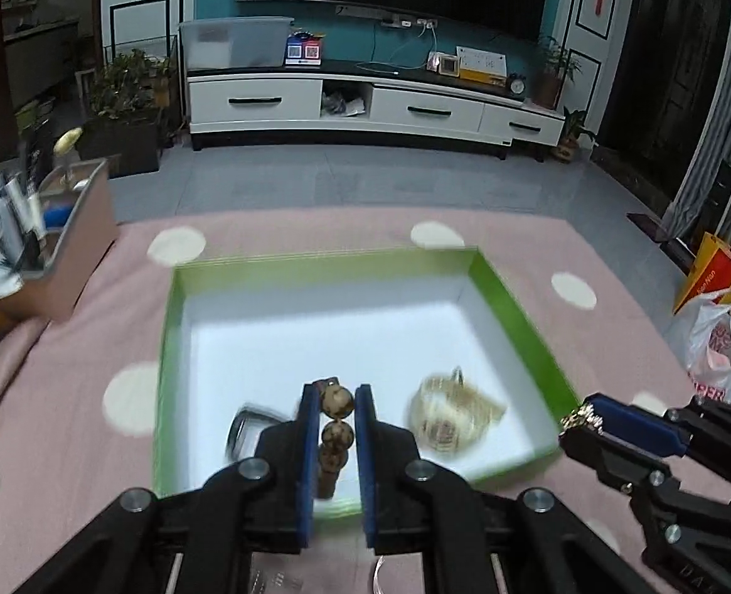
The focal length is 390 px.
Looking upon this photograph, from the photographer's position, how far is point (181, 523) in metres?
0.06

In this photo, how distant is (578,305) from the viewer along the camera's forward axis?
0.44 m

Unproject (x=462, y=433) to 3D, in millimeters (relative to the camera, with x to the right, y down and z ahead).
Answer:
(70, 97, 257)

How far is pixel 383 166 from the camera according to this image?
172.7 cm

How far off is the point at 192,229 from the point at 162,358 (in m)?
0.27

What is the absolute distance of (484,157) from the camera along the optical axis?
6.714 feet

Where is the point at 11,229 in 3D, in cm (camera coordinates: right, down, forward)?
(-35.6, -7.0, 26.2)

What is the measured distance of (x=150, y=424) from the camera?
257mm

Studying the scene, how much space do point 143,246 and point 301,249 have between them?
196 mm

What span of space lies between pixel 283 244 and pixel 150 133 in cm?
135.4

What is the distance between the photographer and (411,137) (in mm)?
1885

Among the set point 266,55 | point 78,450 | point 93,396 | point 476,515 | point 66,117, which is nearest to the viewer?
point 476,515

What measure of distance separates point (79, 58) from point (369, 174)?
3173 millimetres

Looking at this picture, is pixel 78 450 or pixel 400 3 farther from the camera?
pixel 400 3

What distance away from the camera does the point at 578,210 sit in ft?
5.80

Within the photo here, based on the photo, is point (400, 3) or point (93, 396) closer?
point (93, 396)

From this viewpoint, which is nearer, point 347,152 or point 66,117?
point 347,152

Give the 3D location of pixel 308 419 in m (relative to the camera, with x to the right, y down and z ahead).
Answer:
(-0.015, 0.033, 0.101)

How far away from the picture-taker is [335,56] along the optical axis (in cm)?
174.0

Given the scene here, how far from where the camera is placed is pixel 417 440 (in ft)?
0.92

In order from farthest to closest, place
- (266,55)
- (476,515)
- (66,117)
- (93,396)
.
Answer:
1. (66,117)
2. (266,55)
3. (93,396)
4. (476,515)

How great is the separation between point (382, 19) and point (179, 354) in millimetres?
2036

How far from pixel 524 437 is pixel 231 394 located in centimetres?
24.9
